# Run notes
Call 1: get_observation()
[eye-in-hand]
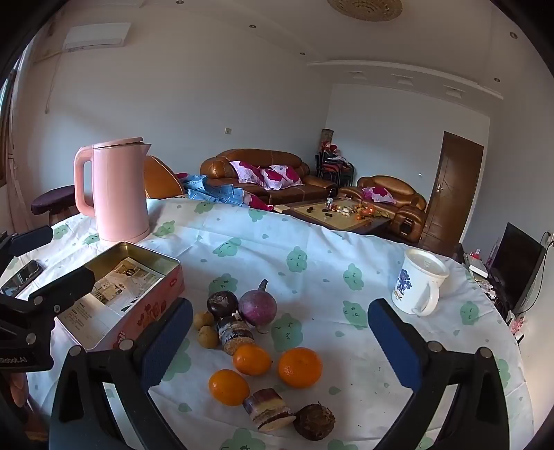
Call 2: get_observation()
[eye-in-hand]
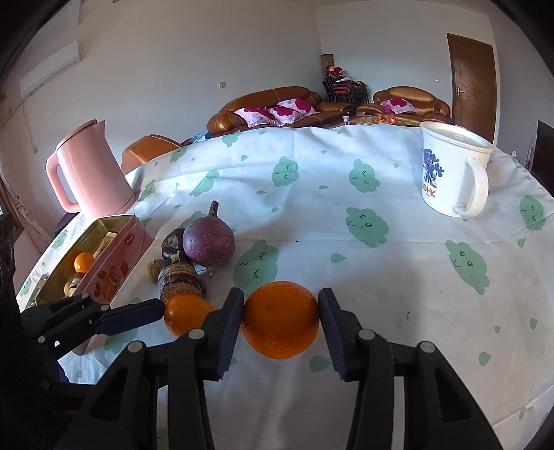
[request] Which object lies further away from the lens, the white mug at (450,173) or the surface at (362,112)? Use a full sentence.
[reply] Depth comparison of the white mug at (450,173) and the surface at (362,112): the farther is the surface at (362,112).
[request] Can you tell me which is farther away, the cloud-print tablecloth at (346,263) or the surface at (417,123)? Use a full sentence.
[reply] Of the cloud-print tablecloth at (346,263) and the surface at (417,123), the one with the larger depth is the surface at (417,123).
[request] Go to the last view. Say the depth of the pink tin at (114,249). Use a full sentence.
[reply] In camera coordinates, the pink tin at (114,249) has a depth of 19.9 cm.
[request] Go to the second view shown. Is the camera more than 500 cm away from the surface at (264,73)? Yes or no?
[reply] no
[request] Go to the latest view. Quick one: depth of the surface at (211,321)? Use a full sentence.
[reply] The camera sees the surface at (211,321) at a depth of 8.7 cm.
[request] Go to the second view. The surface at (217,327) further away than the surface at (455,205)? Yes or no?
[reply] no
